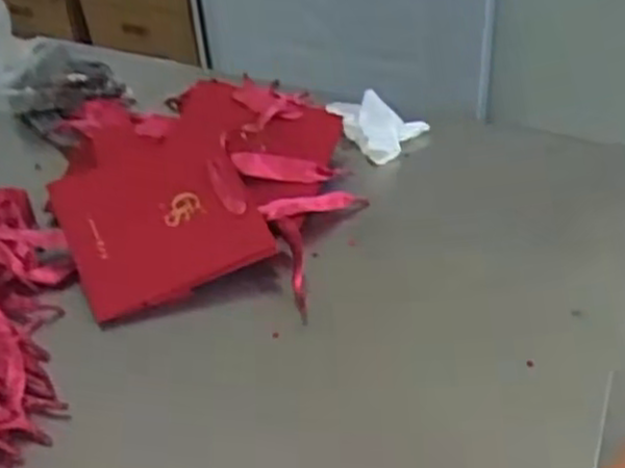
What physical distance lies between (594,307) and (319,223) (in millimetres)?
254

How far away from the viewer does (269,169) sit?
0.677 m

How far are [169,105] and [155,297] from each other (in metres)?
0.284

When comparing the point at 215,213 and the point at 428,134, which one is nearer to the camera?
the point at 215,213

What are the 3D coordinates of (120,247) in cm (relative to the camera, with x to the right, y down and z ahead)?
(-14.5, 1.0, 63.3)

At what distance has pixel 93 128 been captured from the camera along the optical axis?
0.766 metres

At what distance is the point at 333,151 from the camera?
76.1 centimetres

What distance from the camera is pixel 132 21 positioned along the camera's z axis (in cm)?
240.5

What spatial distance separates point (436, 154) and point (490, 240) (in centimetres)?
15.4

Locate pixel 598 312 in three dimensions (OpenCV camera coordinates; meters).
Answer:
(0.253, 0.070, 0.681)

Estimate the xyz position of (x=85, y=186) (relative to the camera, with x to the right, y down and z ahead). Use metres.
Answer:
(-0.180, -0.039, 0.668)

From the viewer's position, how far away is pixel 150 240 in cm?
63.4

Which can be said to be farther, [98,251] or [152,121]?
[152,121]

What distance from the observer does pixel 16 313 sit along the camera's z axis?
0.609 meters

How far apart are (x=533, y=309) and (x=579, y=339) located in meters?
0.052

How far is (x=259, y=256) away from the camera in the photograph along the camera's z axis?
62.5 centimetres

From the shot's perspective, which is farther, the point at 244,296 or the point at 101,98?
the point at 101,98

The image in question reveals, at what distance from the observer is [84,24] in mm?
2552

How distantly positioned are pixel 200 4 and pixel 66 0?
570mm

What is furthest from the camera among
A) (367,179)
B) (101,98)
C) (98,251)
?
(101,98)

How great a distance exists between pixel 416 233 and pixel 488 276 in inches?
2.80

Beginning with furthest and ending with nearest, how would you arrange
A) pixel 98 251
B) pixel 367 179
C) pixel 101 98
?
pixel 101 98
pixel 367 179
pixel 98 251

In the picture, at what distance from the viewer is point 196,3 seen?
223.5cm
